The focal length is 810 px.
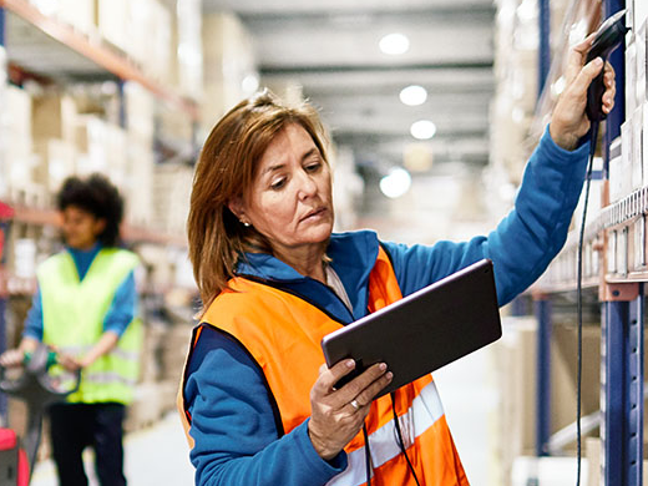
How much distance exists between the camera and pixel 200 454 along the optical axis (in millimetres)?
1475

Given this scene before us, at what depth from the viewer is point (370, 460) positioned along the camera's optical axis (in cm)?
152

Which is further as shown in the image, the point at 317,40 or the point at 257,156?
the point at 317,40

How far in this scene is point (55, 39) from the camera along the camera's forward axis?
16.6ft

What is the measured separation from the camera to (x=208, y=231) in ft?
5.67

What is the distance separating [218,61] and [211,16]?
0.59 metres

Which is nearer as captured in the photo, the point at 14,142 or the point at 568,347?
the point at 568,347

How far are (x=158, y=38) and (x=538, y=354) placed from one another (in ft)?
15.1

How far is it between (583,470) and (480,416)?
468 cm

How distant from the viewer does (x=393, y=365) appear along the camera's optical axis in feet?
4.44

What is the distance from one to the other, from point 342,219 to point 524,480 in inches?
465

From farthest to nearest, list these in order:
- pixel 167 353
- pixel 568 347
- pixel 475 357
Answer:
pixel 475 357, pixel 167 353, pixel 568 347

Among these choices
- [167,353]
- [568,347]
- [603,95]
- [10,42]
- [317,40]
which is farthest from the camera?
[317,40]

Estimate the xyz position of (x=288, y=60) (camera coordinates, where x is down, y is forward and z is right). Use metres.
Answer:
(-2.82, 12.46, -0.55)

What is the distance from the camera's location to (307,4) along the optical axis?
1008cm

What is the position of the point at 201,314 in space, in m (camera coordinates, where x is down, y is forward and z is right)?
(0.15, 1.71, -0.26)

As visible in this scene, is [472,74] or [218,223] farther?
[472,74]

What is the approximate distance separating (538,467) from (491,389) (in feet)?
21.7

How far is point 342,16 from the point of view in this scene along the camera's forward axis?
10.5m

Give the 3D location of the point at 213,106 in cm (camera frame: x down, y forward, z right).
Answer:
(-148, 874, -119)

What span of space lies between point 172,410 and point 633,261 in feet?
22.4

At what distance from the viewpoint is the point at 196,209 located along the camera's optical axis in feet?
5.63

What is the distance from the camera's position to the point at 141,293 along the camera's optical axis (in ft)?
22.2
